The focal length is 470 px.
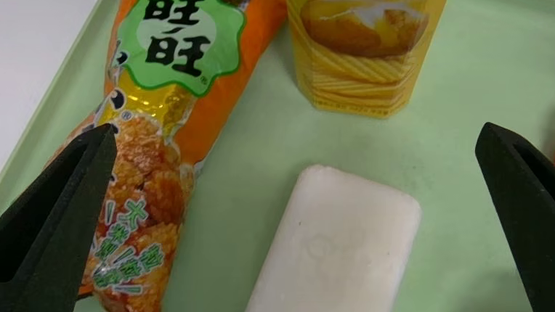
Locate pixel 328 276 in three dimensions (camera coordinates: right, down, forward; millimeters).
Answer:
(22, 54, 211)

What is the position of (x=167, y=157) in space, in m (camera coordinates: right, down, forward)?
(-0.050, 0.001, 0.213)

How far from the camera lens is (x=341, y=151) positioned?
10.20 inches

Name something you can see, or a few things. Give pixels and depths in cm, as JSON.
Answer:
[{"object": "pale green plastic tray", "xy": [511, 62], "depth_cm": 27.1}]

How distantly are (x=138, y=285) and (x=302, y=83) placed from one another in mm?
132

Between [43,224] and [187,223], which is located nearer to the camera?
[43,224]

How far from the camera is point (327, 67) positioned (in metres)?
0.22

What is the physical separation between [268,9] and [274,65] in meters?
0.03

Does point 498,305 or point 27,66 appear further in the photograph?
point 27,66

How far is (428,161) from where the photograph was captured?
25.4cm

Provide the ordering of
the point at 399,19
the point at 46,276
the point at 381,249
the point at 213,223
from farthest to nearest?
the point at 213,223, the point at 381,249, the point at 399,19, the point at 46,276

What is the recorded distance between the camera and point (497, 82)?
0.27m

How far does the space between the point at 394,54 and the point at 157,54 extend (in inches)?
4.33

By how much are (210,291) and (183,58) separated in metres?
0.12

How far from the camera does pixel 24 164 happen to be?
10.64 inches

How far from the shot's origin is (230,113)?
0.890 feet

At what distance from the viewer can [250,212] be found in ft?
0.82

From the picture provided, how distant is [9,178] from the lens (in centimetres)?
26.6
